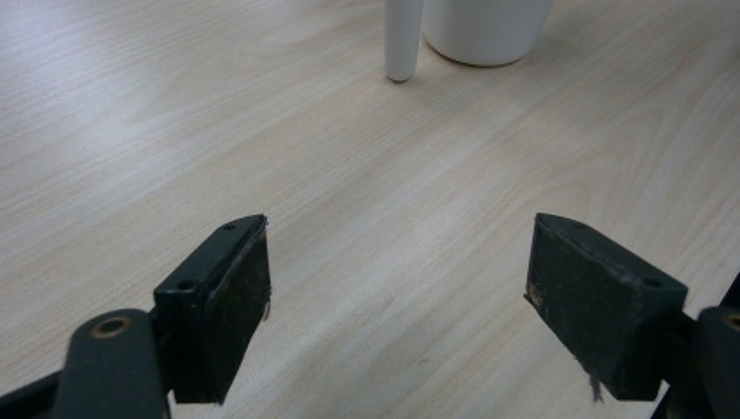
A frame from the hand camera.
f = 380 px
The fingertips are 3.8 centimetres off the table.
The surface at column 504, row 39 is 1.8 centimetres above the table.
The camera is 13.5 centimetres above the table.
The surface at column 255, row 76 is 0.0 centimetres above the table.
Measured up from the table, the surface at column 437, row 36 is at 1.8 centimetres.
